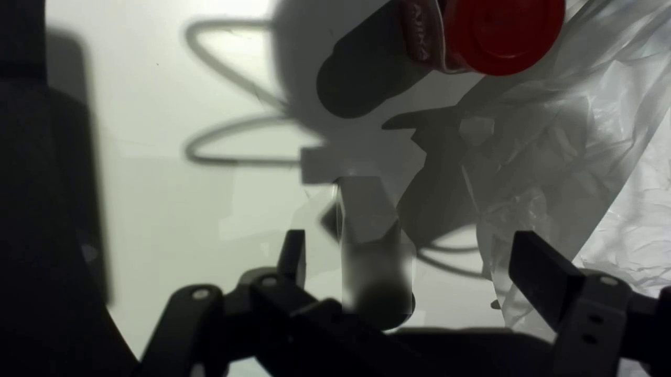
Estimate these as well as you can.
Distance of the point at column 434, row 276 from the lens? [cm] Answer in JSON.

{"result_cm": 33.4}

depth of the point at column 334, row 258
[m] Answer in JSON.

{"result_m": 0.320}

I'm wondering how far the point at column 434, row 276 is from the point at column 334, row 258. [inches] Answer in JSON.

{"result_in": 3.5}

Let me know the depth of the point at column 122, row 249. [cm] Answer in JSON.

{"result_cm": 30.6}

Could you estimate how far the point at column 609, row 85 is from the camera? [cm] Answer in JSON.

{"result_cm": 19.4}

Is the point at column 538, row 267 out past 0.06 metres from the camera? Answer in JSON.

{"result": true}

